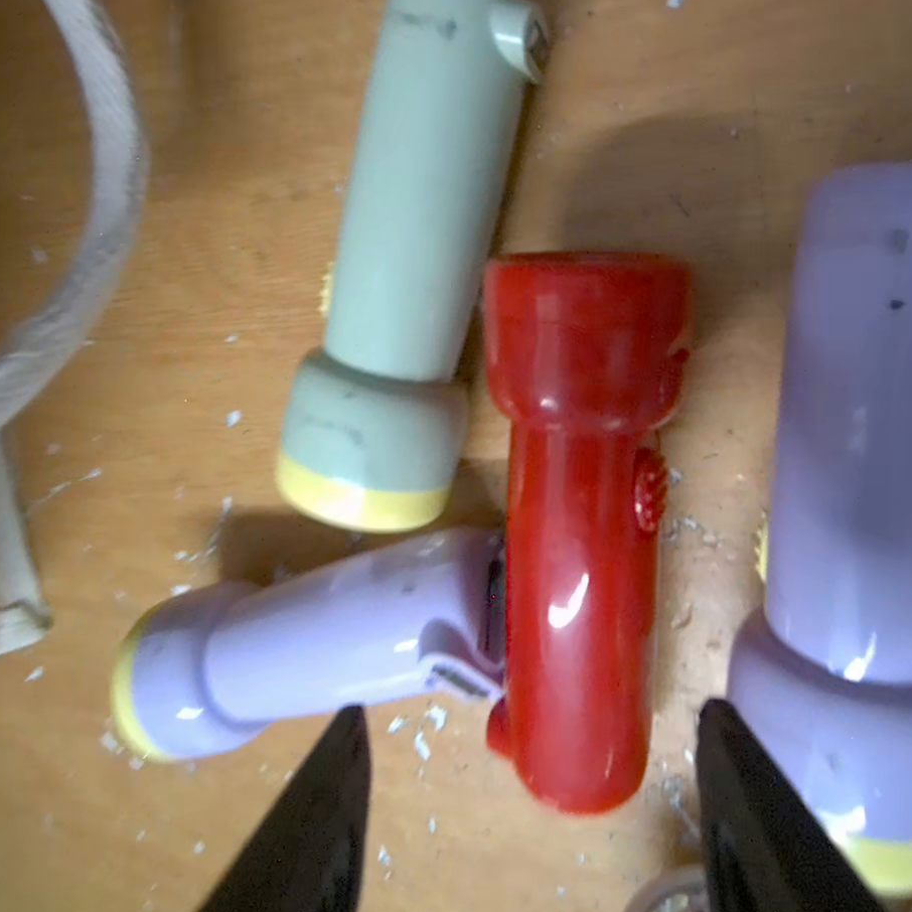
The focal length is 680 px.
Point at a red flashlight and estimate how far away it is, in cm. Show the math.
Location: (575, 529)
Edge pixels: (588, 253), (588, 815)
Apparent size = 815 − 253 = 562 px
Actual size ≈ 11.4 cm
Distance = focal length × actual size ÷ apparent size = 680 × 11.4 ÷ 562 = 13.8 cm
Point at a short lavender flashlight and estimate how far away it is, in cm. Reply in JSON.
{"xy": [313, 645], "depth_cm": 16.9}
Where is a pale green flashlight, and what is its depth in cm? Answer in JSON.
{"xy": [419, 228], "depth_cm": 15.1}
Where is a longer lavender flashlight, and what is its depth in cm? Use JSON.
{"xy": [890, 427], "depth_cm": 11.6}
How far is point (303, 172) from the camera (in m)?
0.20
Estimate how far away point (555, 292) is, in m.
0.12
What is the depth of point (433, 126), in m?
0.15
